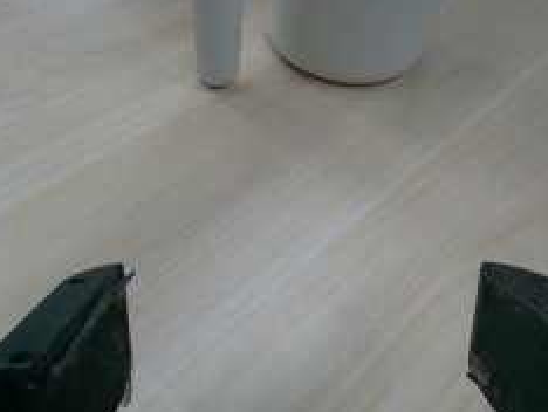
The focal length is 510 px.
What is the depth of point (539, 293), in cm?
8.1
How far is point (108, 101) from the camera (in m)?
0.200
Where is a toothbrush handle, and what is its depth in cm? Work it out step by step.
Location: (218, 64)
Endpoints: (195, 32), (240, 32)
Size in the image = 240 − 195 = 45 px
True size ≈ 1.7 cm
Depth = focal length × true size ÷ size in the image = 510 × 1.7 ÷ 45 = 19.3 cm
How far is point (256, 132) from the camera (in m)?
0.198
